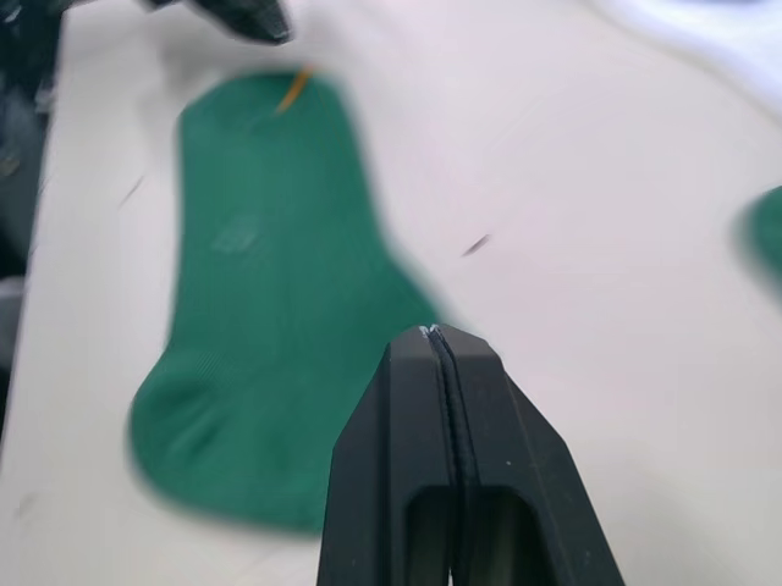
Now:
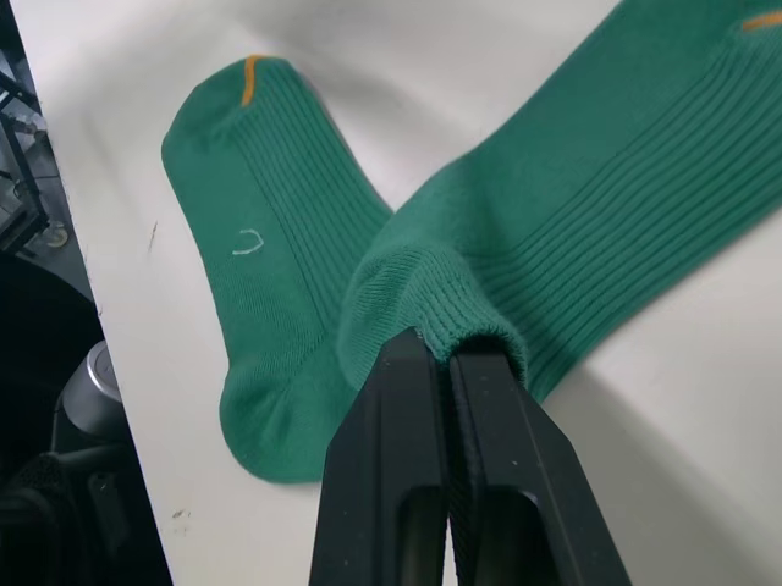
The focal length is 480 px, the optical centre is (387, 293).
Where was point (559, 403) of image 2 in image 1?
hidden
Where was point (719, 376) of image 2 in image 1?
[727, 534]
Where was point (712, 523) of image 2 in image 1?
out of view
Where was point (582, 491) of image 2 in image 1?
on the gripper
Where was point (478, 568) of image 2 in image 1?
on the gripper
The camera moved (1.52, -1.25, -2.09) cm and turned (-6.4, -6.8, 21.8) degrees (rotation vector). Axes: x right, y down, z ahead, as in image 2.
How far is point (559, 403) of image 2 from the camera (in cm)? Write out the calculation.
In image 1: hidden, so can't triangulate
Depth ≈ 12.6 cm
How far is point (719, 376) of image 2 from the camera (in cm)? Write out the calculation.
In image 1: (727, 534)
Lens distortion: too large to triangulate
Depth ≈ 11.5 cm
